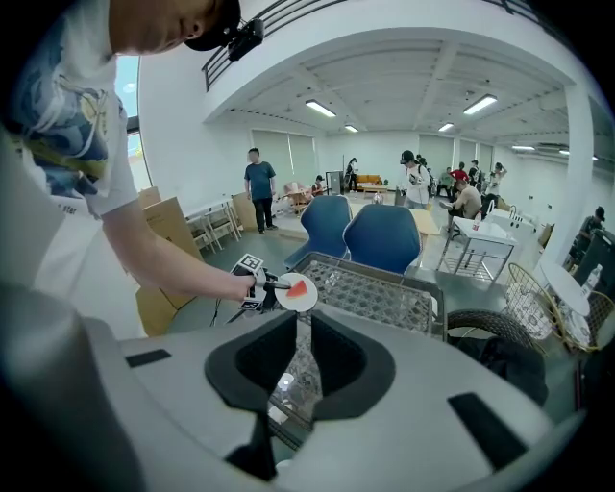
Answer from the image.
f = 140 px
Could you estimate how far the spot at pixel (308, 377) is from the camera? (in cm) About 28.1 centimeters from the camera.
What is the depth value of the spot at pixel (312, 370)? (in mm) 295 millimeters from the camera.
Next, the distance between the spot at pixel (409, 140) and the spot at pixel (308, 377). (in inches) Straight line: 281.5 inches.
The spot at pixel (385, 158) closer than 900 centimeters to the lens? yes
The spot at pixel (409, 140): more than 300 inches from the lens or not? no
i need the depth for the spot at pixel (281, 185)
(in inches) It's roughly 177.5 inches from the lens.
